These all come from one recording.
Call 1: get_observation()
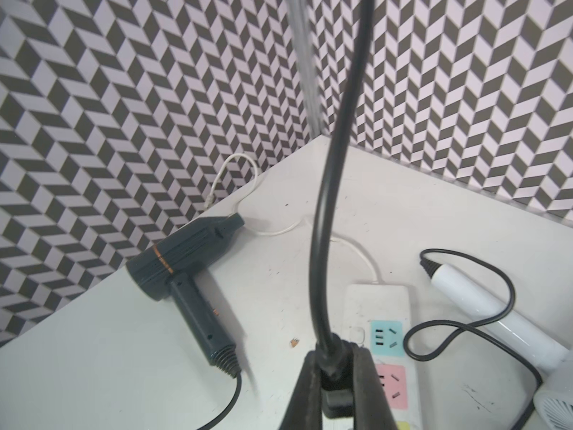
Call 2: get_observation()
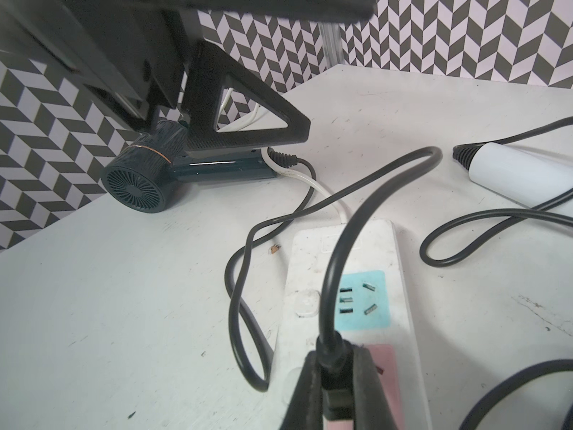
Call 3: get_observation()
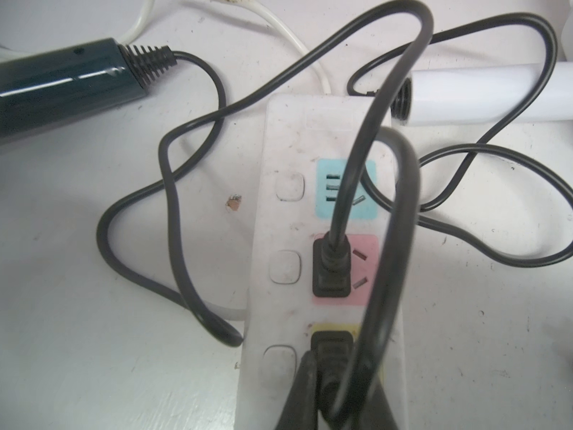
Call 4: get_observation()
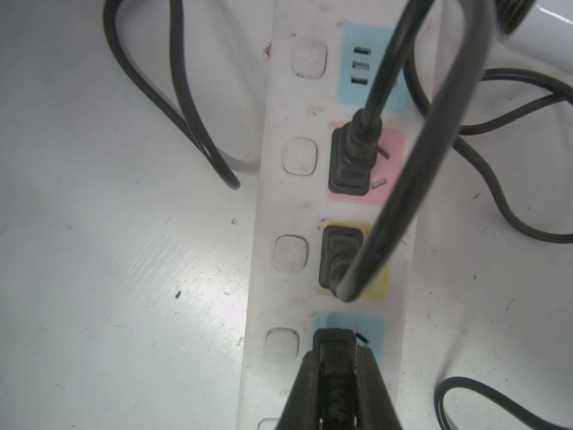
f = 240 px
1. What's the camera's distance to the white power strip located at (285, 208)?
116 millimeters
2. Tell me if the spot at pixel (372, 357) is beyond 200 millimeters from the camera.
no
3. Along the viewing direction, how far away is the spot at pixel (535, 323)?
130 millimeters
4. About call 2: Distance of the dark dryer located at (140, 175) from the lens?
305 millimeters
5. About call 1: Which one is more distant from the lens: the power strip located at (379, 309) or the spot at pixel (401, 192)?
the spot at pixel (401, 192)
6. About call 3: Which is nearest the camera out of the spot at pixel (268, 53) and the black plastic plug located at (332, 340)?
the black plastic plug located at (332, 340)
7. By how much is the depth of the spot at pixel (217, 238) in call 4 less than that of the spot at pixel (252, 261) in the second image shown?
80 millimeters
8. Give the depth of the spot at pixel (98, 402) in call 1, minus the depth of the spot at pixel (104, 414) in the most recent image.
153 millimeters
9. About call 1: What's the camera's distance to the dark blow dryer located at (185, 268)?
363 millimeters
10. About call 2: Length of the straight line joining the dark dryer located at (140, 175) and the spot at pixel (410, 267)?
303 millimeters
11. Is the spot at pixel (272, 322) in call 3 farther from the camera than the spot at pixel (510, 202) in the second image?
no
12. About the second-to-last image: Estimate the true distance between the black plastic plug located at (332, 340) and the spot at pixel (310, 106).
122 millimeters
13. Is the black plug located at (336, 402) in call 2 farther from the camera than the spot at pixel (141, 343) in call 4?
no
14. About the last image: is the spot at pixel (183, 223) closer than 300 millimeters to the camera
yes
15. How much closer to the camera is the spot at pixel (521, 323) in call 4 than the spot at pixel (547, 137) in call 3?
24 millimeters
